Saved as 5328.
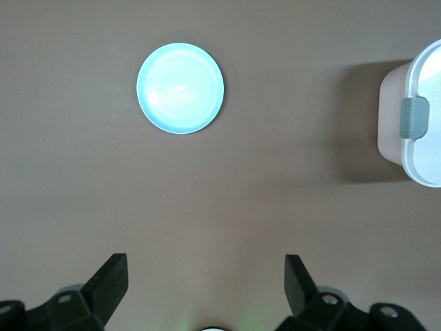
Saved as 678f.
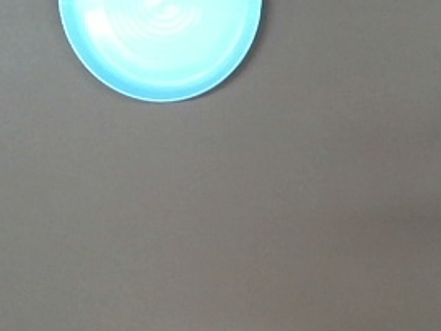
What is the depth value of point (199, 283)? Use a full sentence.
The camera sees point (199, 283) at a depth of 63.8 cm.
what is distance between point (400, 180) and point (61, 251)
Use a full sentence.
In the real scene, point (400, 180) and point (61, 251) are separated by 34.7 cm, point to point.
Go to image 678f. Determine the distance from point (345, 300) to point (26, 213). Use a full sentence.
A straight line from point (345, 300) to point (26, 213) would be 33.2 cm long.
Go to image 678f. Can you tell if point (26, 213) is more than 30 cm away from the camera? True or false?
true
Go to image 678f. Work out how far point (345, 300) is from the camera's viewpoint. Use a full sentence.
From the lens, point (345, 300) is about 62.4 cm away.
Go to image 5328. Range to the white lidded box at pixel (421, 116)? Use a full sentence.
From where the picture was taken, the white lidded box at pixel (421, 116) is about 41.9 cm away.
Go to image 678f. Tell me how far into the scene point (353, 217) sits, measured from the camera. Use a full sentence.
The distance from the camera to point (353, 217) is 61.0 cm.
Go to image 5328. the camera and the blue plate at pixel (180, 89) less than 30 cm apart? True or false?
false
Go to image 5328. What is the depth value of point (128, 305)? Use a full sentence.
Point (128, 305) sits 69.3 cm from the camera.
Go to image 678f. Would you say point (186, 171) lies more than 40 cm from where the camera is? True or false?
true
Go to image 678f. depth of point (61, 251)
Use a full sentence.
The z-distance from the camera to point (61, 251) is 64.9 cm.
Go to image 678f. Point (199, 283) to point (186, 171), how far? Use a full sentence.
In the real scene, point (199, 283) and point (186, 171) are separated by 11.4 cm, point to point.
